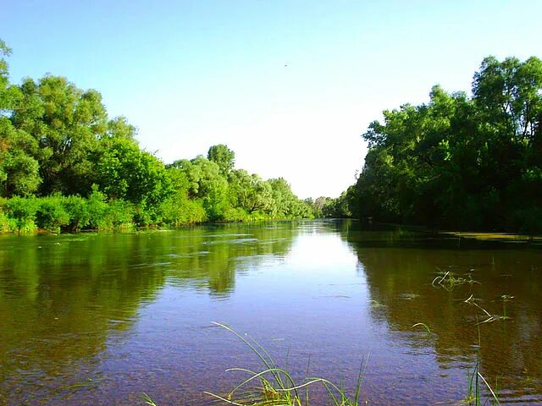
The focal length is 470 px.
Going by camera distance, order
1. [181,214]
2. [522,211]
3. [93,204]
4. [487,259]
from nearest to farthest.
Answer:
[487,259] → [522,211] → [93,204] → [181,214]

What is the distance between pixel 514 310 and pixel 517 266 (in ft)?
23.6

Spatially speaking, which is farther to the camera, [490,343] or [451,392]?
[490,343]

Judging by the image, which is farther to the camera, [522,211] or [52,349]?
[522,211]

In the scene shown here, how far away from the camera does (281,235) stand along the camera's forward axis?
133 feet

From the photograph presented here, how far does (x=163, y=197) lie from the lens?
55688 millimetres

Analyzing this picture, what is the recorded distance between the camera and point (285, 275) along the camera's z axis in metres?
14.8

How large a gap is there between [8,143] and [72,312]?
39631 millimetres

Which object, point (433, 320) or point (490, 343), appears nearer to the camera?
point (490, 343)

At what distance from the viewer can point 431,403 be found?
4684 mm

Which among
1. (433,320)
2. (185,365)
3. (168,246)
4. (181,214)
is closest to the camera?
(185,365)

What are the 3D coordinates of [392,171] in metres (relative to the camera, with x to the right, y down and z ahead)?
(15.55, -4.06, 59.50)

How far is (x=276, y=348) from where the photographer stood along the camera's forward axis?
6723 millimetres

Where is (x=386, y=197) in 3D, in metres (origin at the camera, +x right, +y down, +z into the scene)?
(16.50, -0.79, 66.38)

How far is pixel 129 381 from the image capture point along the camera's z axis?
5348 millimetres

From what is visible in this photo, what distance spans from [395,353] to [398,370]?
74 cm

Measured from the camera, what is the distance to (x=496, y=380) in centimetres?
531

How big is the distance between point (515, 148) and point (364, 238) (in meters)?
14.6

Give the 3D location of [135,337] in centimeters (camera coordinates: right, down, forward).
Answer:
(-213, 211, 732)

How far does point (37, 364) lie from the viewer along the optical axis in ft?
19.5

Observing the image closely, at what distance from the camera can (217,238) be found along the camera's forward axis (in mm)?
34125

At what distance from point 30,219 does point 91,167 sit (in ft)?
59.9

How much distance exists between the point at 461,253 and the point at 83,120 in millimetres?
49806
